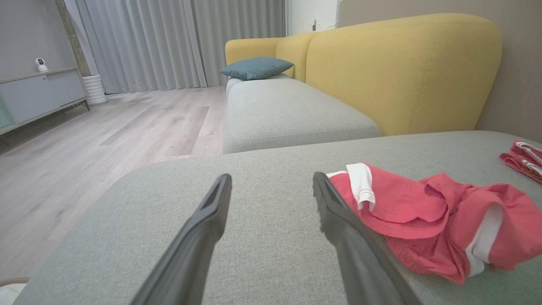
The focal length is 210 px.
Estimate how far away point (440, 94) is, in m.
0.622
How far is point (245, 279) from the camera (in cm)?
22.3
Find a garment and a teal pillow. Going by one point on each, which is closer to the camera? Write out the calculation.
Garment: at (423, 212), depth ~ 22.5 cm
Teal pillow: at (255, 67), depth ~ 166.1 cm
Comparison: 22.5 < 166.1
Answer: garment
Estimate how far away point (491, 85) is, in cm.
64.4
